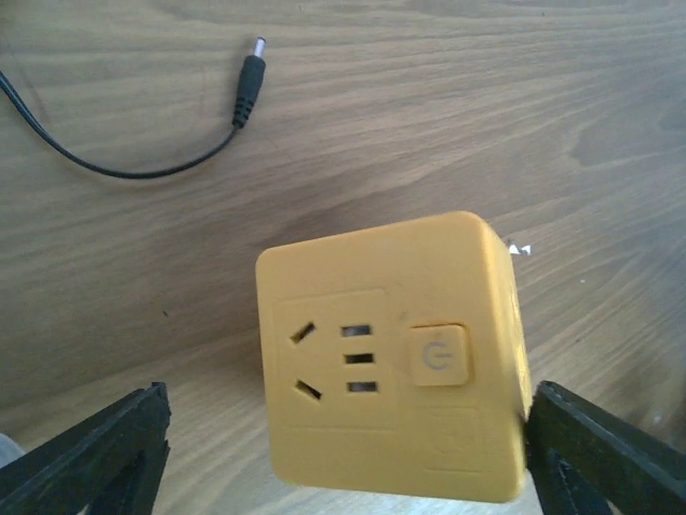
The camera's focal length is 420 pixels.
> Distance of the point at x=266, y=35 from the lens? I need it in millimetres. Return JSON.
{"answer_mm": 164}
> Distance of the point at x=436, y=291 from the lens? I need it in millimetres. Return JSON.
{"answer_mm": 82}
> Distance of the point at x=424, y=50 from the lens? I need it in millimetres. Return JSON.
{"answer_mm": 201}
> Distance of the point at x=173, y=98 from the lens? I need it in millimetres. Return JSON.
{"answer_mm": 143}
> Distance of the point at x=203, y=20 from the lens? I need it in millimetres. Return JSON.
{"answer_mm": 153}
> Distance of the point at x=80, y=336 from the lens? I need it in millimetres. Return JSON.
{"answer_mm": 120}
